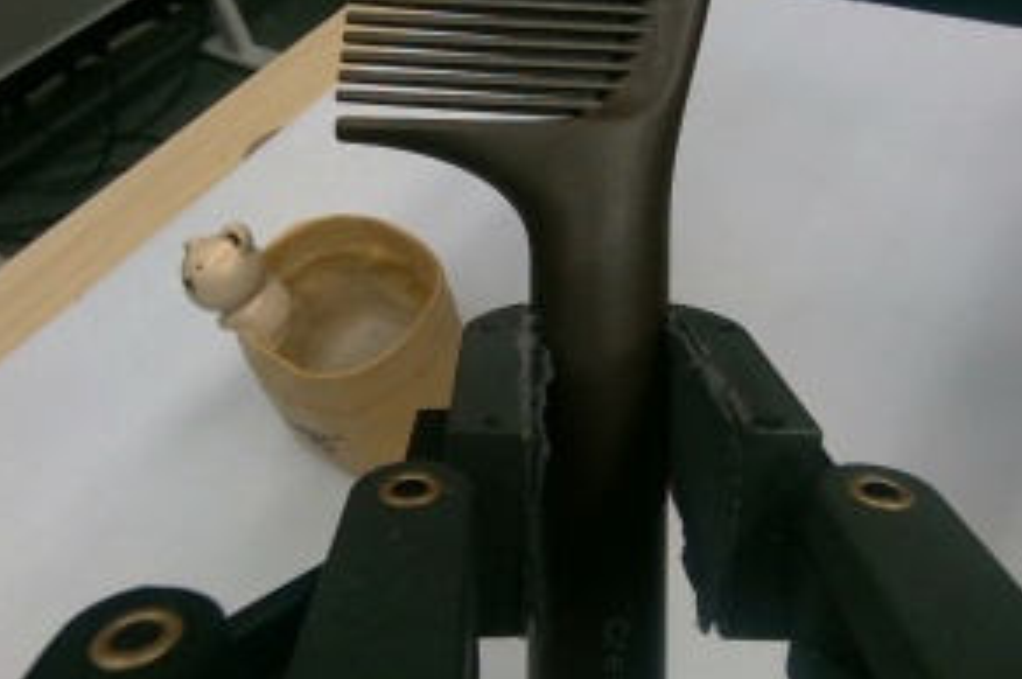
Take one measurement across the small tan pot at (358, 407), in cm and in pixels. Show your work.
Real size ≈ 7.6 cm
Opposite edges: (283, 414), (423, 243)
Apparent size = √((423 − 283)² + (414 − 243)²) = 221 px
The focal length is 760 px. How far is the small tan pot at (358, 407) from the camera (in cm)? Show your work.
Depth = focal length × real size ÷ apparent size = 760 × 7.6 ÷ 221 = 26.1 cm
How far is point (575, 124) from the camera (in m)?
0.09
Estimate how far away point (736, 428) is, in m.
0.08
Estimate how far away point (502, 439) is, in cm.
7.6
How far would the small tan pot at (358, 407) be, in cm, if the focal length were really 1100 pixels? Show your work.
Depth = focal length × real size ÷ apparent size = 1100 × 7.6 ÷ 221 = 37.8 cm
